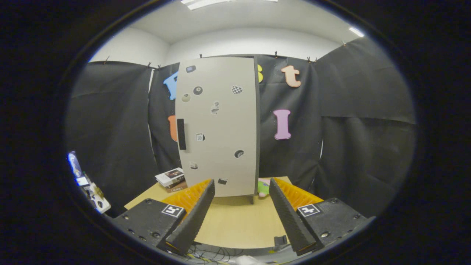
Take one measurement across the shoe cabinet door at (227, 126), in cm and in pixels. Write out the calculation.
Physical span ≈ 37.0 cm
Edge pixels: (176, 126), (260, 126)
Span in pixels = 260 - 176 = 84 px
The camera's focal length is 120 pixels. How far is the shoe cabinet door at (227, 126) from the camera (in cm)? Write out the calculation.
Depth = focal length × physical span / span in pixels = 120 × 37.0 / 84 = 52.9 cm
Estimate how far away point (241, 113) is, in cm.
51.0
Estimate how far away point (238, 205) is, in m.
0.636
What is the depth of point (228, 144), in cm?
52.2
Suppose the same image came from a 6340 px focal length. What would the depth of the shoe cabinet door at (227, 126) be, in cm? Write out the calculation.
Depth = focal length × physical span / span in pixels = 6340 × 37.0 / 84 = 2792.6 cm
